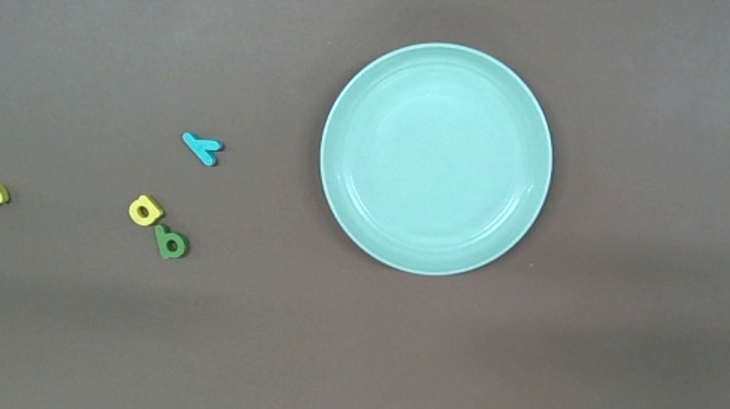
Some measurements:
I'm about to grab the green plate. How wide is it?
A. 7.8 inches B. 4.9 inches
A. 7.8 inches
